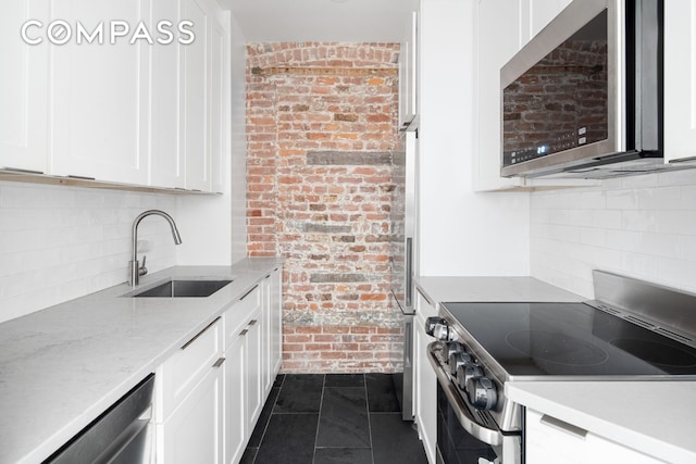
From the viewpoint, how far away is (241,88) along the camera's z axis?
3.25m

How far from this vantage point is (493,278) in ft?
7.84

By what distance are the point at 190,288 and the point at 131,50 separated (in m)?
1.35

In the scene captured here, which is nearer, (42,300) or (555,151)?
(555,151)

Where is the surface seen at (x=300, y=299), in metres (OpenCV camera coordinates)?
(-0.39, 0.55, 3.44)

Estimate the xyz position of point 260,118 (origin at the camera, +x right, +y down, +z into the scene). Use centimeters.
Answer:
(-71, -91, 340)

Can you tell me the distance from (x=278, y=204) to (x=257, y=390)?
149 cm

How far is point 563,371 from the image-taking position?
3.52ft

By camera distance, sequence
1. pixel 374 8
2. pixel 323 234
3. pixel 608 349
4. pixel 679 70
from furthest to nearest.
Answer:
pixel 323 234 → pixel 374 8 → pixel 608 349 → pixel 679 70

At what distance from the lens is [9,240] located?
1.47 meters

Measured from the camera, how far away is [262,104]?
134 inches

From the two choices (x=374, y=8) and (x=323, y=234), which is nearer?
(x=374, y=8)

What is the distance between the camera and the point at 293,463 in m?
2.22

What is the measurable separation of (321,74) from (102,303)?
241cm

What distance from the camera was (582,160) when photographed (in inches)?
46.9

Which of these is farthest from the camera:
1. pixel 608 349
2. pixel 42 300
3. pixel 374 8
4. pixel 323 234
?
pixel 323 234

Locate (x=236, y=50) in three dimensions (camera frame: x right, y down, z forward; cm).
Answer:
(-82, -133, 309)

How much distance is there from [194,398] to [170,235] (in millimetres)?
1618

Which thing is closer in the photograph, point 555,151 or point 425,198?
point 555,151

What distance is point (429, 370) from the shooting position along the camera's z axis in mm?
2070

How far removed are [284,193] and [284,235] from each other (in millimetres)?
335

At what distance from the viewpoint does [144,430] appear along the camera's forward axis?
1.16m

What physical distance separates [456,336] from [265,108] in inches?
100
